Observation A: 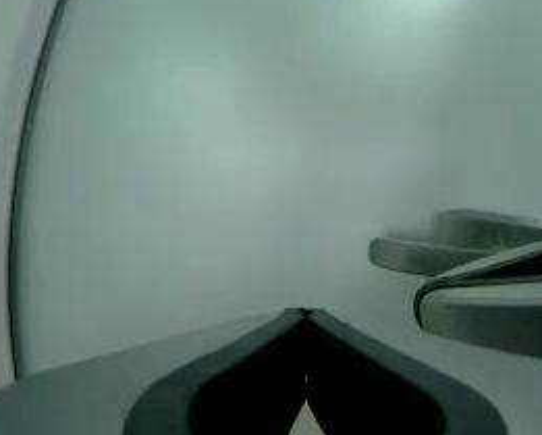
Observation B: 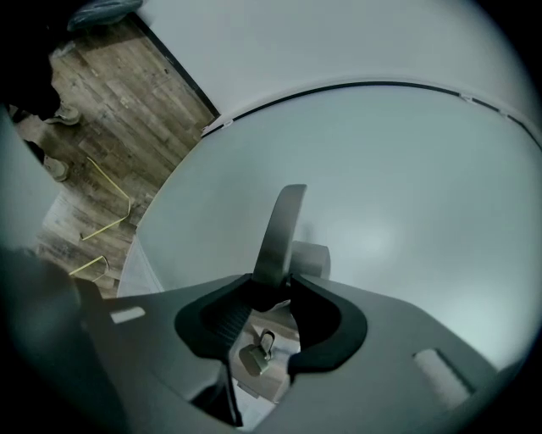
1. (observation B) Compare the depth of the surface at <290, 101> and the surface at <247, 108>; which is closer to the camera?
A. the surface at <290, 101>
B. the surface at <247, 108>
A
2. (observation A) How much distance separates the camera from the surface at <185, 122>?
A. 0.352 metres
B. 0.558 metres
B
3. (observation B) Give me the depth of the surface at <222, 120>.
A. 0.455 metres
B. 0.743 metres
B
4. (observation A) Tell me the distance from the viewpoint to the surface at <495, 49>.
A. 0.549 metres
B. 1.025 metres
A
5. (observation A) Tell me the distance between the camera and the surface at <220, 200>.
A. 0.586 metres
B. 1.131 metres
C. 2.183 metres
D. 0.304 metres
A
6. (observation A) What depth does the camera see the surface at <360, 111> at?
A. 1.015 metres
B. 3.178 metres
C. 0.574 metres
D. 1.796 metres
C
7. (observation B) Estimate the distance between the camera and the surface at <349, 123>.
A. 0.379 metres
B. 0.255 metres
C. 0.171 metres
B
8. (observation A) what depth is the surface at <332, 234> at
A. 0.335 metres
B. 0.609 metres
B
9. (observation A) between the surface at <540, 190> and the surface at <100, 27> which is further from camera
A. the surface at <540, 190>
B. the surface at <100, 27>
A
